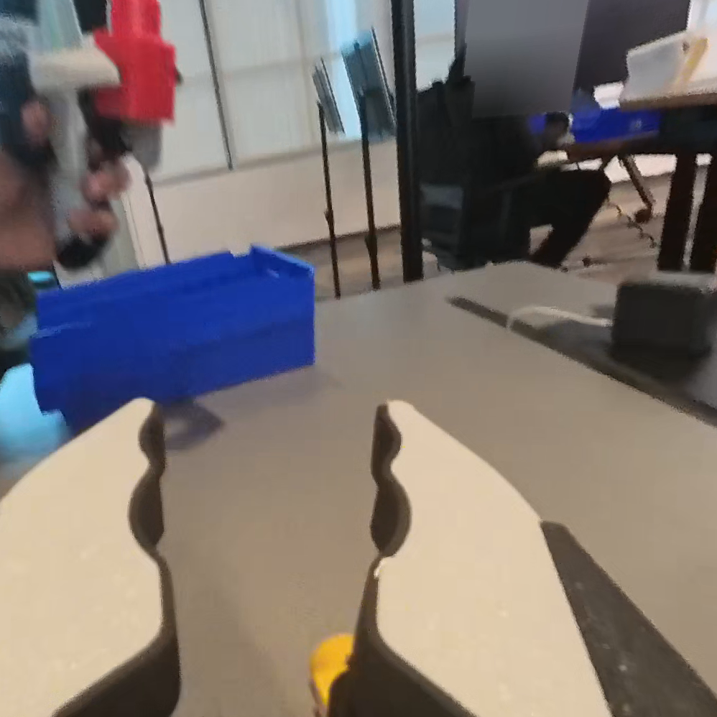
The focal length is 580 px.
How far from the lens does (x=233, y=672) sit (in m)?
0.26

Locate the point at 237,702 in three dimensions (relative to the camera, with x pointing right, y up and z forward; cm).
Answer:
(-5.6, -16.0, 23.9)

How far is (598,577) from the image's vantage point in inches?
3.32

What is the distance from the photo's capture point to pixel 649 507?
1.182ft

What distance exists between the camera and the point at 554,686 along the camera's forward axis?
6.6 centimetres

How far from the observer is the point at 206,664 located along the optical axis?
0.26 meters

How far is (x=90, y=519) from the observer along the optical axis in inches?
3.22

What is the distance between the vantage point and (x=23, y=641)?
0.06m

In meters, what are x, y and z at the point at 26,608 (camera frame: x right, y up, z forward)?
(-0.043, -0.033, 0.065)

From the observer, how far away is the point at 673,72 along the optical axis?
2.85 meters

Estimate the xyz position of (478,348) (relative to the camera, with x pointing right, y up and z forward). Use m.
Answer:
(0.116, 0.001, 0.632)

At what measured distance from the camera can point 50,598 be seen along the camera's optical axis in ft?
0.22
